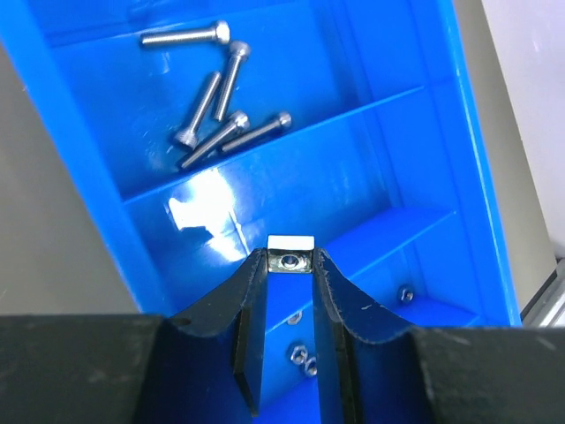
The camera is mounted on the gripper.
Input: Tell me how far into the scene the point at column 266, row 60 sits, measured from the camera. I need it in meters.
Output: 0.219
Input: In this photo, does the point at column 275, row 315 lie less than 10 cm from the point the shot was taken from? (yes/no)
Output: no
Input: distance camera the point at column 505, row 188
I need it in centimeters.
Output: 35.4
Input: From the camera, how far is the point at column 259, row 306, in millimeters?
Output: 109
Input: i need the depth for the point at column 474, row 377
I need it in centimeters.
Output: 3.0
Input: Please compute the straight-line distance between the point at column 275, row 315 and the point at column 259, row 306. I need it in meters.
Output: 0.070
